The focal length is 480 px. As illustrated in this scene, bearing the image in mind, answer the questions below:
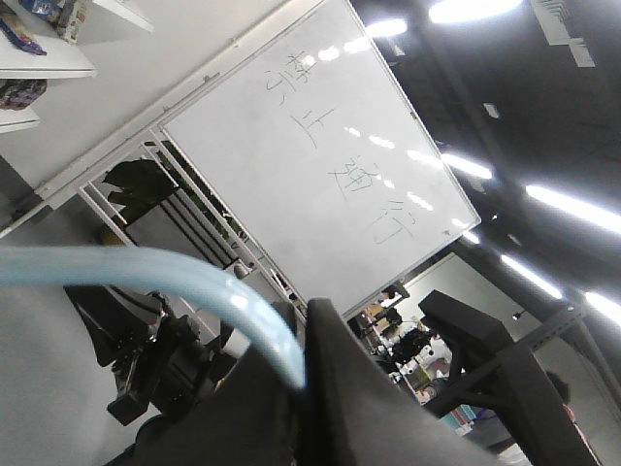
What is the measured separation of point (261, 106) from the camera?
1.915 meters

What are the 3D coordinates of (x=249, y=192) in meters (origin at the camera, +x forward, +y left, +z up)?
(2.001, 0.200, 0.089)

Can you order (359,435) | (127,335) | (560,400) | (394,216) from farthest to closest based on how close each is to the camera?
(394,216) > (560,400) > (127,335) > (359,435)

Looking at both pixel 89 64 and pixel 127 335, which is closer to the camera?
pixel 127 335

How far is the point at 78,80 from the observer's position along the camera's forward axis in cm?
210.6

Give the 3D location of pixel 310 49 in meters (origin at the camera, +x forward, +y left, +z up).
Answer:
(1.879, -0.048, 0.643)

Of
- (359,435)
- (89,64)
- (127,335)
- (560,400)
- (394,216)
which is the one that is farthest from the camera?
(394,216)

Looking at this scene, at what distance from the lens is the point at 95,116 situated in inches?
85.16

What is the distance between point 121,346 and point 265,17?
78.37 inches

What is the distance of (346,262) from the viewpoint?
2140 mm

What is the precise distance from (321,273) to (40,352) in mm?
1132

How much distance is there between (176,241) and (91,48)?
919mm

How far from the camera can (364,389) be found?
0.077 meters

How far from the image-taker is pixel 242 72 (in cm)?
187.1

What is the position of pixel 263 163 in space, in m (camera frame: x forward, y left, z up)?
(1.975, 0.142, 0.209)

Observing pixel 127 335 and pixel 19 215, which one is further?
pixel 19 215

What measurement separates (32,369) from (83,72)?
1.047 meters

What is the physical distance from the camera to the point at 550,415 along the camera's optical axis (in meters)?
1.246

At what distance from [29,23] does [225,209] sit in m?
0.937

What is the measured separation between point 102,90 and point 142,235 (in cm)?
69.1

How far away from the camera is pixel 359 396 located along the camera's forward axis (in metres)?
0.075

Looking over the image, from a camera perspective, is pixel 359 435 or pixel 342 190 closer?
pixel 359 435

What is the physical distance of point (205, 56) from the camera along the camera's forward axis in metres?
2.146
